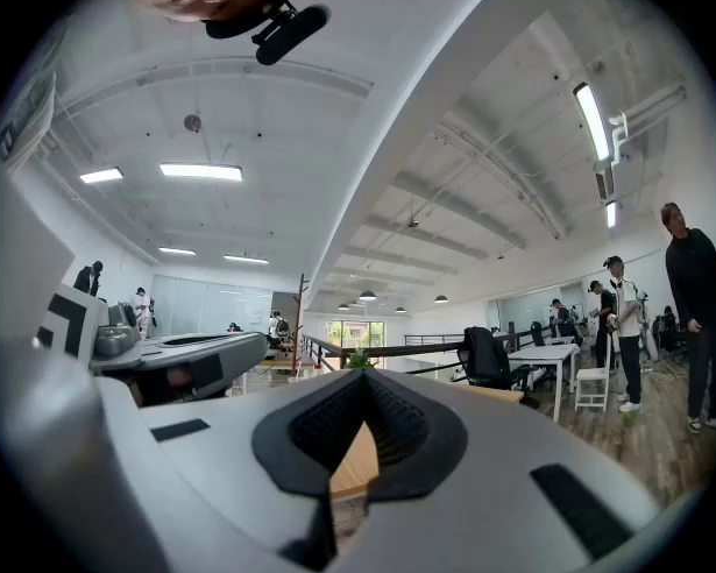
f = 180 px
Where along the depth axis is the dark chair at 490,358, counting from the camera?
1.46 m

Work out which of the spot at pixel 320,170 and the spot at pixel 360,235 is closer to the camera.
the spot at pixel 320,170

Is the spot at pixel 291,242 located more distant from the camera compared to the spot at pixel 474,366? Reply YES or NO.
YES

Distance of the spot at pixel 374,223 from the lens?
4.05 m

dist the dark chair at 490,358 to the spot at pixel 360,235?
4.10 m

